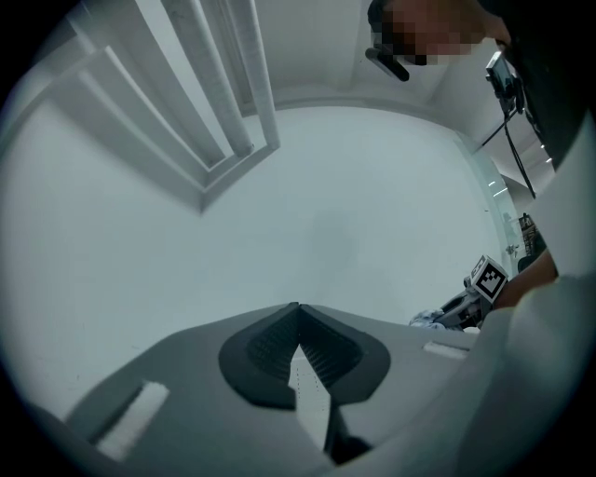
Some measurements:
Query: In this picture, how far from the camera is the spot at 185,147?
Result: 635 mm
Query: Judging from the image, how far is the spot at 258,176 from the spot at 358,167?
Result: 649 mm
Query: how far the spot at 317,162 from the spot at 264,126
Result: 400 mm
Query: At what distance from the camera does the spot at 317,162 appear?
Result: 847 mm
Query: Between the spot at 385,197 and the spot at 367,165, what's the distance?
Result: 253 mm
